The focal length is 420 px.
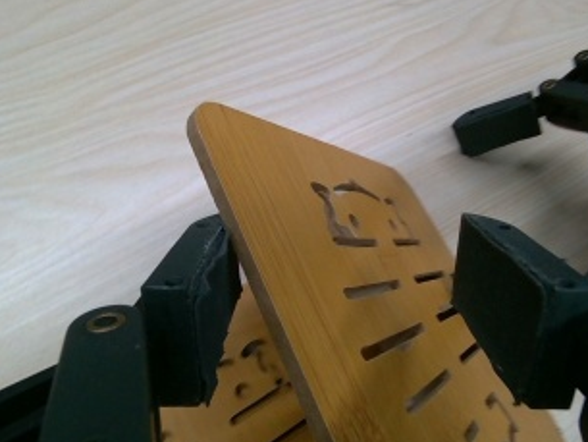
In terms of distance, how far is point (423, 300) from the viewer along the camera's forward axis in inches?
4.83

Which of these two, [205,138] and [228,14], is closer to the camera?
[205,138]

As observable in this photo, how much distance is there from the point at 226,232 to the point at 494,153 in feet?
0.654

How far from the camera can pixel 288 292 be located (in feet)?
0.262

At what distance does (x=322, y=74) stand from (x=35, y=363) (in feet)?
0.659

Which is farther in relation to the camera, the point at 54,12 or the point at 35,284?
the point at 54,12

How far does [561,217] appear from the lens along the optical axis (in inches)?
8.60

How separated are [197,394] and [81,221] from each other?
14.5 centimetres

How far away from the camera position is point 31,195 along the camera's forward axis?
0.631 feet

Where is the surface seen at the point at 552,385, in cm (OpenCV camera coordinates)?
(4.4, 2.8, 6.9)

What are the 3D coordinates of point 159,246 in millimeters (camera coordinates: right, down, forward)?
(-60, 11, 188)

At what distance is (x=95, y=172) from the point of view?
201mm

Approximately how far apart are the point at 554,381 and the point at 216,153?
7.5 cm

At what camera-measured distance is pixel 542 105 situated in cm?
19.5

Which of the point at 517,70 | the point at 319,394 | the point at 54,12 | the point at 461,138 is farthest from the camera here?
the point at 517,70

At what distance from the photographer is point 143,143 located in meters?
0.210

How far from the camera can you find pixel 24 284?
175mm

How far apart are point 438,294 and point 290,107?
0.138 meters

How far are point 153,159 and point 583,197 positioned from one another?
0.232 meters

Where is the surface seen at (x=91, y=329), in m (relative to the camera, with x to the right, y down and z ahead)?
(-0.031, 0.017, 0.065)

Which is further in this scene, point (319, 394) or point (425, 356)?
point (425, 356)

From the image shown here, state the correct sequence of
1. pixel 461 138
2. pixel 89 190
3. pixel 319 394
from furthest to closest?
pixel 461 138 → pixel 89 190 → pixel 319 394

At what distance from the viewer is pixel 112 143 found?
209 mm
